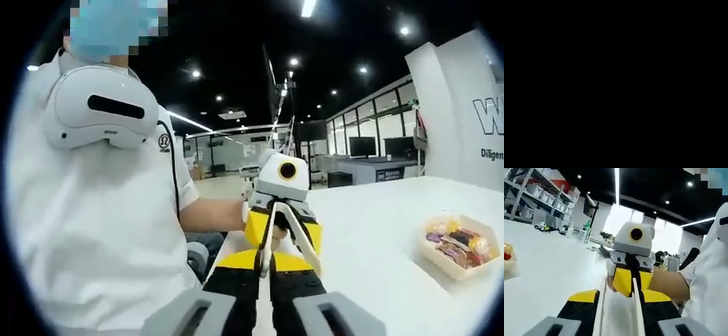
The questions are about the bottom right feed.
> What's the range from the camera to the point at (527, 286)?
0.196 m
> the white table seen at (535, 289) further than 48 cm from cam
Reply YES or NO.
NO
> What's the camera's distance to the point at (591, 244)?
1.467 m
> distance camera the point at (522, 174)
1.807 m
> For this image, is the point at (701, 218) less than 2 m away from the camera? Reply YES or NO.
NO
